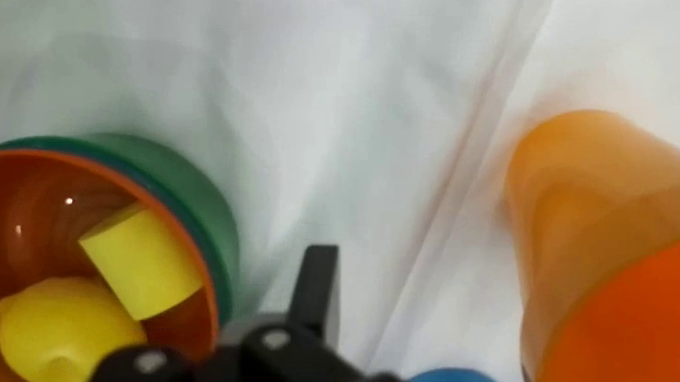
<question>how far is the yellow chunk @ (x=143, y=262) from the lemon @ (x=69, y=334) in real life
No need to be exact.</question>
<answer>about 2 inches</answer>
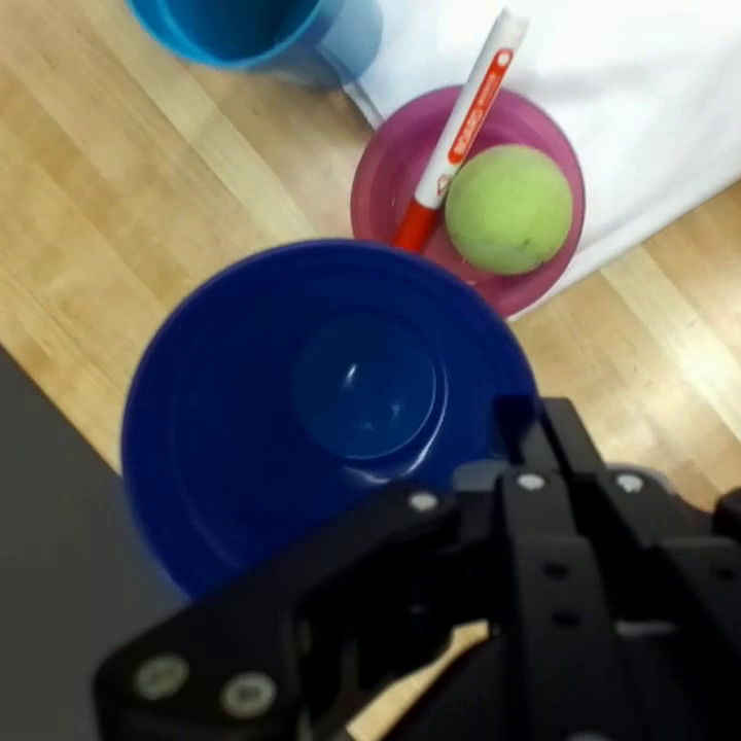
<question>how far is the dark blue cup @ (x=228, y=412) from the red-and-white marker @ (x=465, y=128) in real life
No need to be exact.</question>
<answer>about 9 inches</answer>
